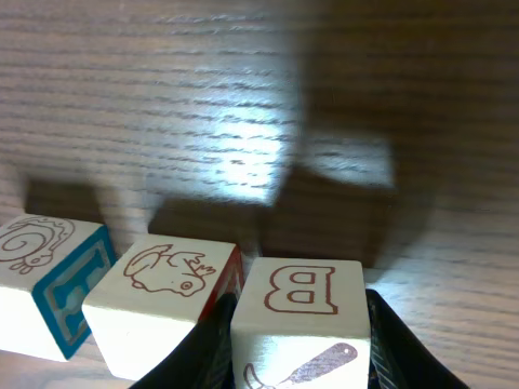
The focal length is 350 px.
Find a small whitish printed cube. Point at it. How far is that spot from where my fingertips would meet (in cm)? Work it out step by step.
Where the fingertips would meet: pixel (293, 321), depth ≈ 9.5 cm
Small whitish printed cube: pixel (27, 273), depth ≈ 8.9 cm
Forward = object depth − fingertip depth = 8.9 − 9.5 = -0.6 cm
Right of the fingertips ≈ -6.8 cm
Down from the fingertips ≈ -1.4 cm
Straight-line distance = √(forward² + right² + down²) = √((-0.6)² + (-6.8)² + (-1.4)²) = 7.0 cm
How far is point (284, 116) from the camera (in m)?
0.080
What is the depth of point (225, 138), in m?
0.086
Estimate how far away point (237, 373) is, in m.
0.078
